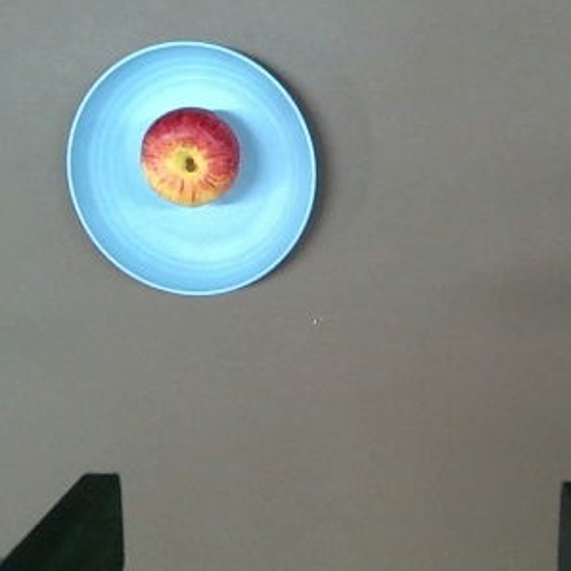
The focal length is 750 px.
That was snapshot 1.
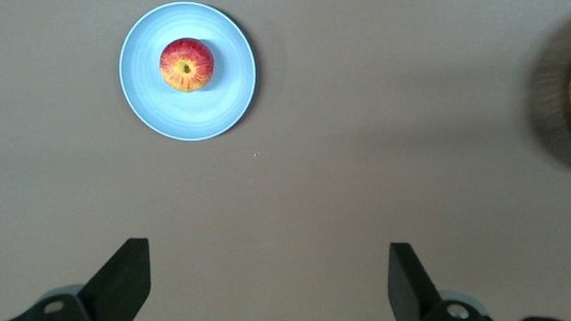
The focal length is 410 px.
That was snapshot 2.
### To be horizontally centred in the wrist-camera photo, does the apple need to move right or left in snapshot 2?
right

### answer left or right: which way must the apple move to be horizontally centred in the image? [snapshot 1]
right

